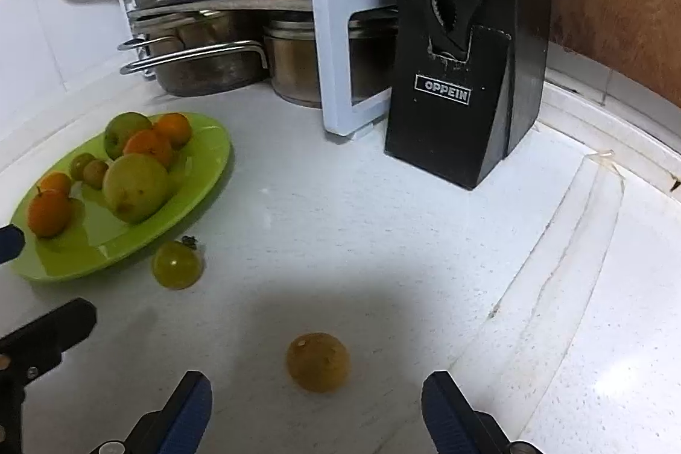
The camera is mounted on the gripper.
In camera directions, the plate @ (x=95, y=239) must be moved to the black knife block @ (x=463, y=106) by 26.1 cm right, 8.4 cm up and 2.9 cm back.
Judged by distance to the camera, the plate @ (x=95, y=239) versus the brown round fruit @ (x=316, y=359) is farther.
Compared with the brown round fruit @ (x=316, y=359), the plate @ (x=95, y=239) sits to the left in the photo.
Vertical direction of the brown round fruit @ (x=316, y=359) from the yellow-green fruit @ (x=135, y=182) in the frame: down
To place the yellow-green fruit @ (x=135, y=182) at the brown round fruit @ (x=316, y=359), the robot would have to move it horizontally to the right in the image.
